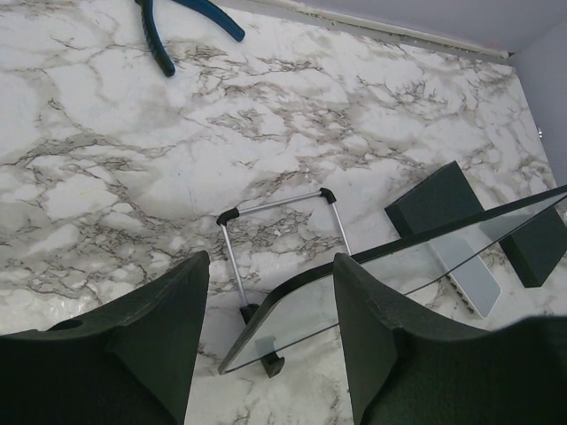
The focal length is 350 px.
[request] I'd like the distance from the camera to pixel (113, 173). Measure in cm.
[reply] 33.8 cm
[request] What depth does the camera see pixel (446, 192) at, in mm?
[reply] 508 mm
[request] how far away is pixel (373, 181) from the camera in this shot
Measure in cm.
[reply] 48.4 cm
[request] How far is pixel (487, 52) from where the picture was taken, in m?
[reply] 0.726 m
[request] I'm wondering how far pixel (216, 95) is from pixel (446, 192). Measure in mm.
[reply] 349 mm
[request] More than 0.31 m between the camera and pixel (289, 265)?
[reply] Yes
